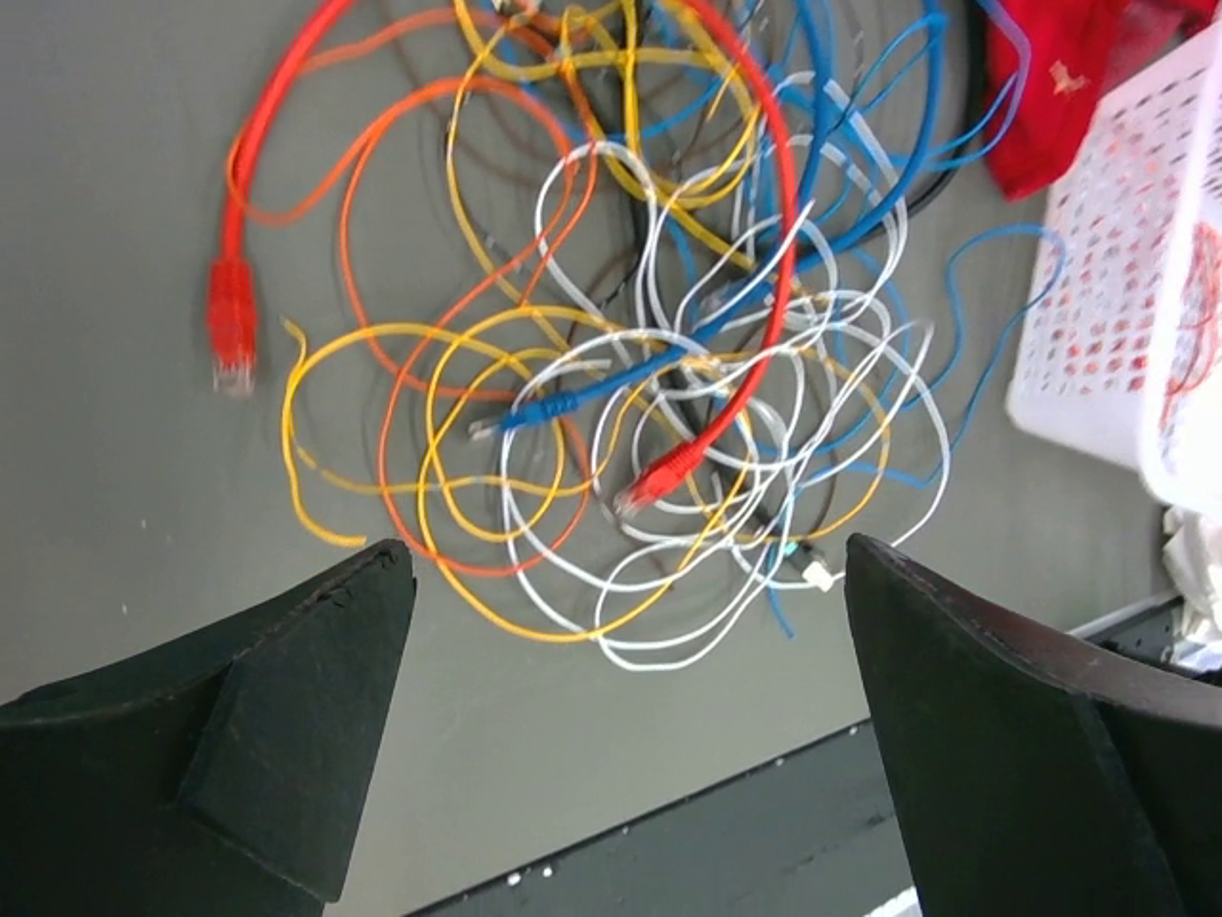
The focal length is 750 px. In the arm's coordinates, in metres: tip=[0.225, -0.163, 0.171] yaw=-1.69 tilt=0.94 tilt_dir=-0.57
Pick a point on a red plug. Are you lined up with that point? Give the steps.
Red plug: at (231, 281)
Where the gripper would land if it went straight down: (423, 491)
Error right in the image ≈ -0.063 m
Error up in the image ≈ 0.073 m
Image right, in the arm's axes = (cos(yaw), sin(yaw)) = (cos(-1.69), sin(-1.69)) = (-0.119, -0.993)
Image up, in the arm's axes = (-sin(yaw), cos(yaw)) = (0.993, -0.119)
Move = error right × image right + error up × image up = -0.063 × (-0.119, -0.993) + 0.073 × (0.993, -0.119) = (0.080, 0.054) m
Goal = tip + move = (0.225, -0.163) + (0.080, 0.054) = (0.305, -0.109) m
Distance to move = √(0.080² + 0.054²) = 0.097 m
Lined up (within 0.02 m)? 0.097 ≥ 0.02, so no
